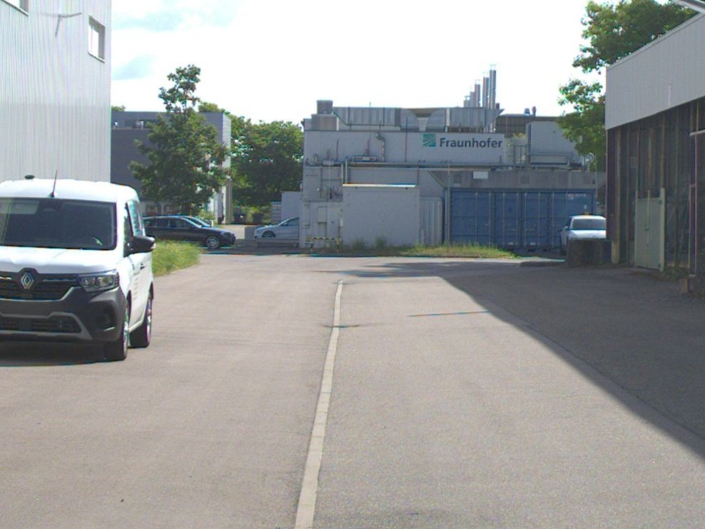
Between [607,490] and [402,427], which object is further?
[402,427]

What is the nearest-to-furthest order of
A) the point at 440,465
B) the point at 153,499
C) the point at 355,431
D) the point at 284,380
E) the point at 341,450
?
the point at 153,499
the point at 440,465
the point at 341,450
the point at 355,431
the point at 284,380

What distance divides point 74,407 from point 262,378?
3.97 meters

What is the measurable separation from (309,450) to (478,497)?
3048 millimetres

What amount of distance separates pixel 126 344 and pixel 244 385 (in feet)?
9.58

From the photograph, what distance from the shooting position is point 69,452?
15.5m

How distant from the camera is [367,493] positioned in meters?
14.0

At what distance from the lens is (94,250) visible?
24.3 metres

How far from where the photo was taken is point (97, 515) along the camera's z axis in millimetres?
12676

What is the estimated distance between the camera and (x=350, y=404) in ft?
65.9

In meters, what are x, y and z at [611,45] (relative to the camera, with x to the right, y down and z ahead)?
(8.41, -7.05, 79.10)

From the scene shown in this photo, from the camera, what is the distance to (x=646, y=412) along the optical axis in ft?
60.9

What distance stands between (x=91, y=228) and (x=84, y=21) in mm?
33165

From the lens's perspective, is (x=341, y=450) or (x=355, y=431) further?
(x=355, y=431)

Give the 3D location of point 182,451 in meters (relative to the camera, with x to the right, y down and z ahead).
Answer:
(-1.11, 1.21, 16.01)

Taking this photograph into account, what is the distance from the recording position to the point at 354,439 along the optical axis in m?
17.2

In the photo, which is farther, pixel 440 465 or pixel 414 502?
pixel 440 465

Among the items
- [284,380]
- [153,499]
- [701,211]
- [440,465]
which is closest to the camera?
[153,499]

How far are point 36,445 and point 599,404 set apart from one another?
17.5 ft

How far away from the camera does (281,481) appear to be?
14475 mm

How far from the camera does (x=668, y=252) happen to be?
2476 inches

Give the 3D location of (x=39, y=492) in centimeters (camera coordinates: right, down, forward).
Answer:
(-172, 124, 1344)

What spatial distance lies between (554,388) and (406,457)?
5445mm
